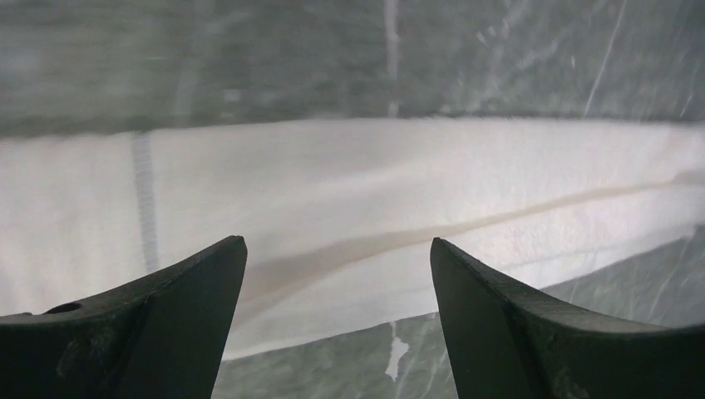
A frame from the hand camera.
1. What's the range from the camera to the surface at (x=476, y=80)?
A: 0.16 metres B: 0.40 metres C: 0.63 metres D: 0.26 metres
D
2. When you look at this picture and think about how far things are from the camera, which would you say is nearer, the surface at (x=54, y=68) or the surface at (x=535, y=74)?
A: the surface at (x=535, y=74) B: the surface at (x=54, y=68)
B
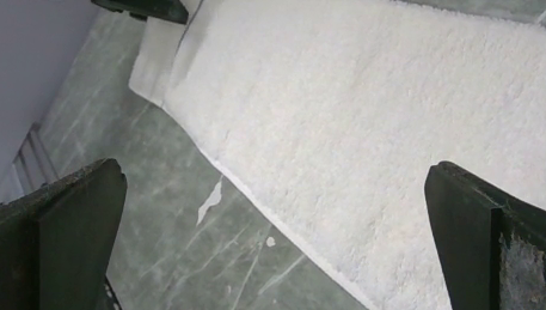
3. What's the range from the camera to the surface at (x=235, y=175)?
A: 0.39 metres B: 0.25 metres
A
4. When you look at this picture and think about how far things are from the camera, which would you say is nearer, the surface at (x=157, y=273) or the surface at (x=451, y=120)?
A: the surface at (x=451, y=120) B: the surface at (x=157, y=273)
A
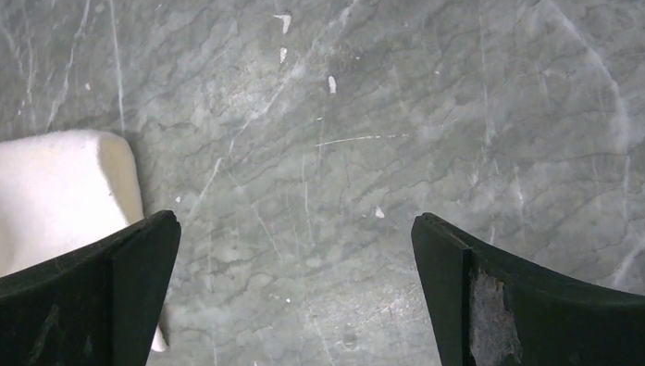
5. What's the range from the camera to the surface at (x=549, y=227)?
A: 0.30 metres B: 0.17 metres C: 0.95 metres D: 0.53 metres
B
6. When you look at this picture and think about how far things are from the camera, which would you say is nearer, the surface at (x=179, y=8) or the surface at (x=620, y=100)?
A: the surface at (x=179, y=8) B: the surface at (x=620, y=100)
B
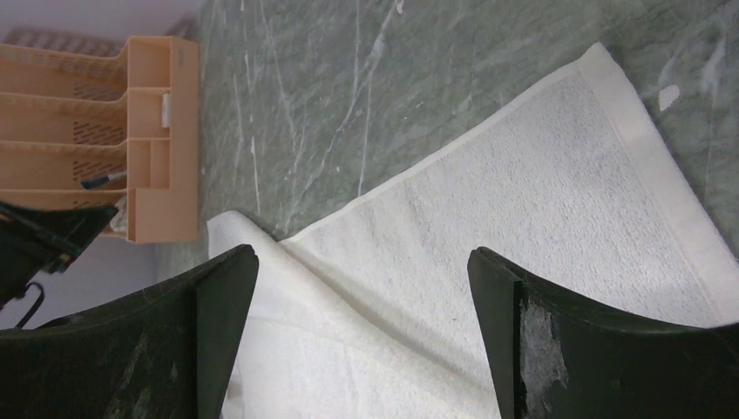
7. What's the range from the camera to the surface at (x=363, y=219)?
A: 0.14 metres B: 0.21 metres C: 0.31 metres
C
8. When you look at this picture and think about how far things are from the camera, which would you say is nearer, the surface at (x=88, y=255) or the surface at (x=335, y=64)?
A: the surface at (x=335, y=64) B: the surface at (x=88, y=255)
A
